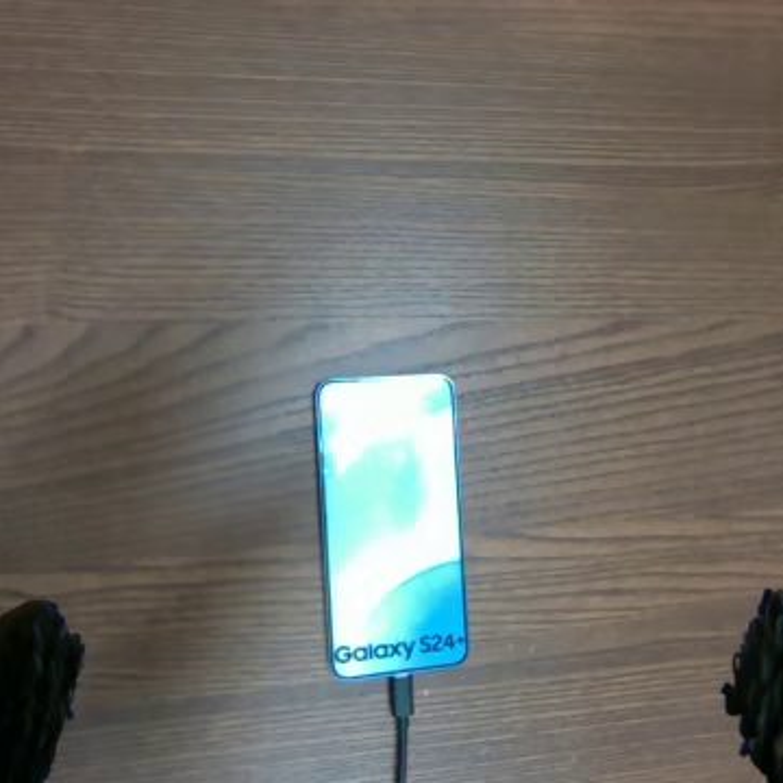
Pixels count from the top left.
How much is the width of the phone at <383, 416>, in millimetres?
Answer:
74 millimetres.
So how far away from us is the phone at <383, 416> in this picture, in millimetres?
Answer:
378 millimetres.
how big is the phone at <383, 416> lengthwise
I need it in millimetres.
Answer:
158 millimetres.
